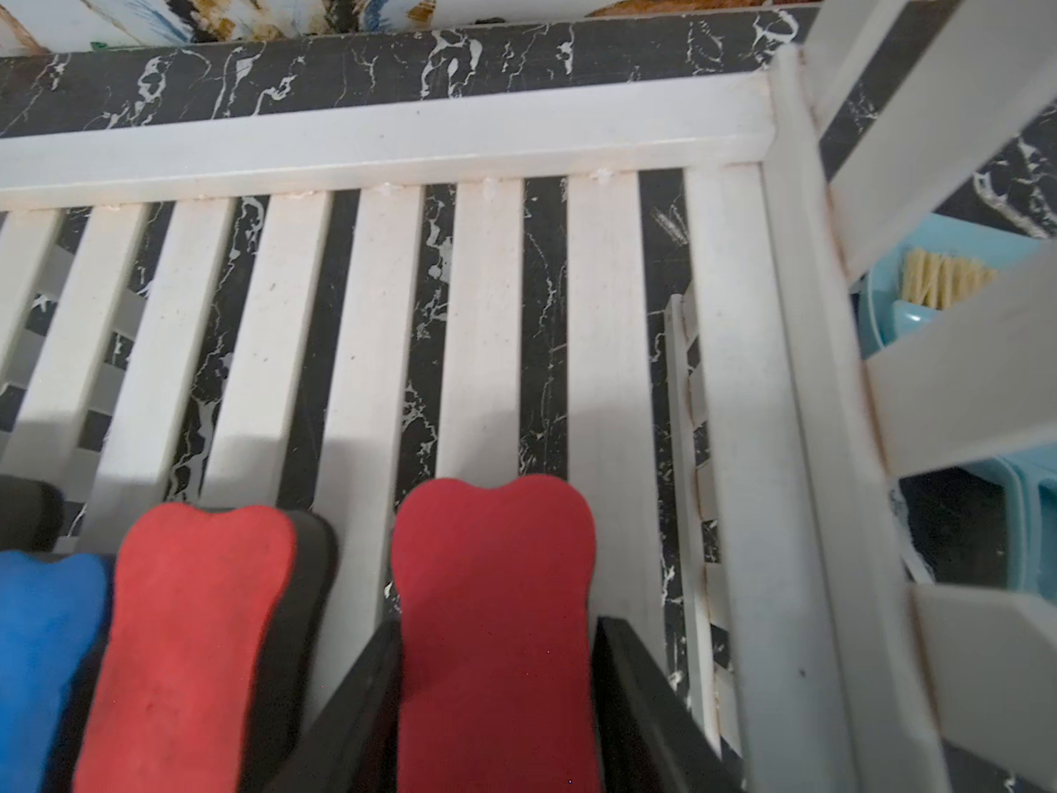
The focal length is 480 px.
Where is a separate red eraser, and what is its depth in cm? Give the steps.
Location: (491, 550)
Endpoints: (402, 637), (587, 634)
Apparent span = √((587 − 402)² + (637 − 634)²) = 185 px
True span ≈ 3.3 cm
Distance from the camera = focal length × true span / apparent span = 480 × 3.3 / 185 = 8.6 cm
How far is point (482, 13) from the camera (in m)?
0.373
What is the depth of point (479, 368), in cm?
12.2
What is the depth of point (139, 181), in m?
0.150
